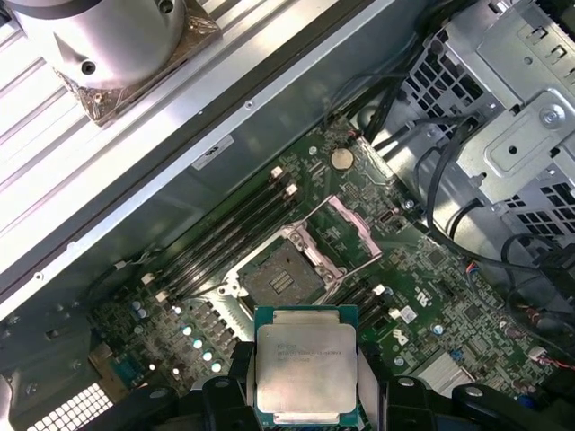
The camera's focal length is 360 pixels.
The point at (261, 201) vs the point at (527, 162): is the first one farther from the camera?
Answer: yes
How far off is the point at (484, 308) from whoever took this picture? Roughly is fine.
Answer: about 32 centimetres
How far away does the point at (564, 101) sit from the point where this was shot? Roughly is fine.
Answer: about 24 centimetres
Camera distance of the point at (290, 137)? Roughly is fine.
Answer: about 32 centimetres
the point at (362, 359) further from lens than the point at (493, 221)
Answer: no
